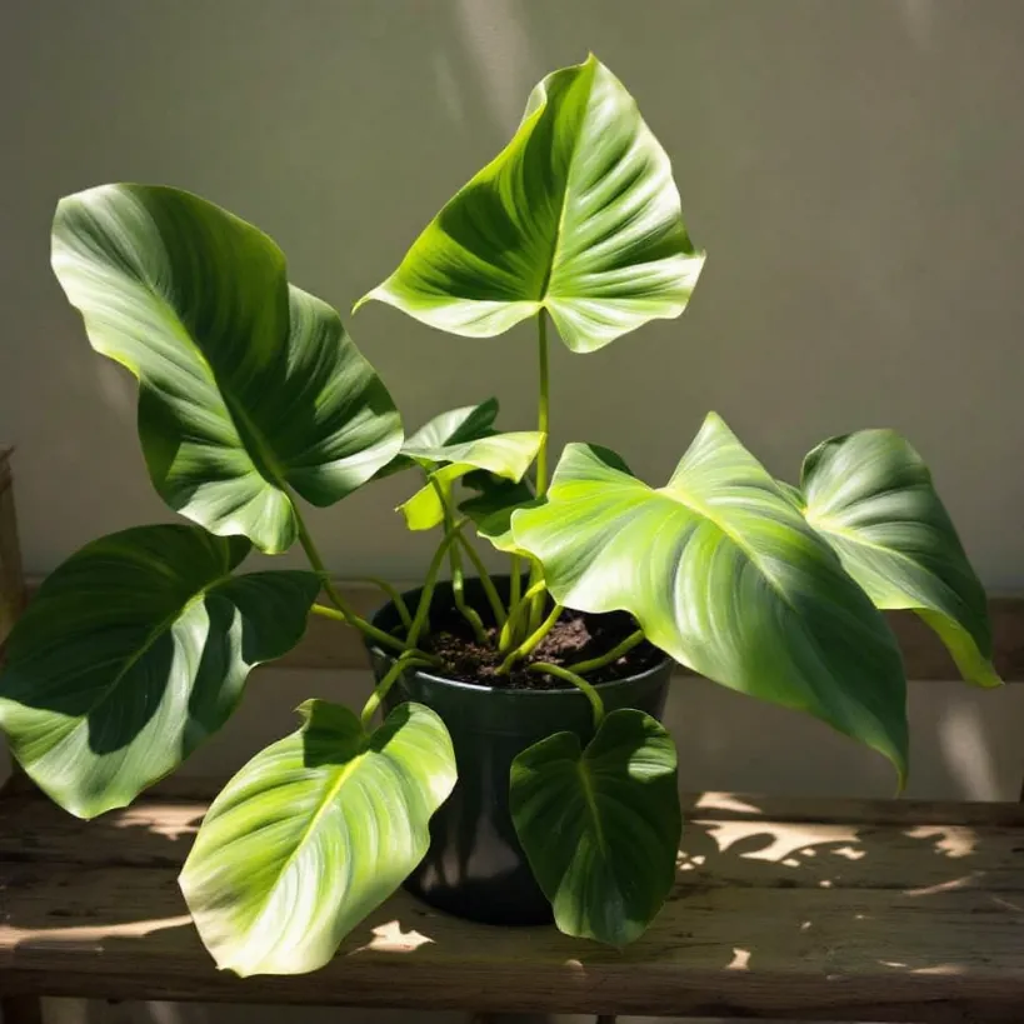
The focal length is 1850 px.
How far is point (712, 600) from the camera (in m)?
0.848
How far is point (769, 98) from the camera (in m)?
1.144
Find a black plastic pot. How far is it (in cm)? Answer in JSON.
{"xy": [485, 760], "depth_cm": 99.5}
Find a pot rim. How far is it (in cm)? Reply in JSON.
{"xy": [505, 689], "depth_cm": 97.1}
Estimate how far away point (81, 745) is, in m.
0.920
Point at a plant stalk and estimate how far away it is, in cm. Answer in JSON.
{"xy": [544, 441], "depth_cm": 102.1}
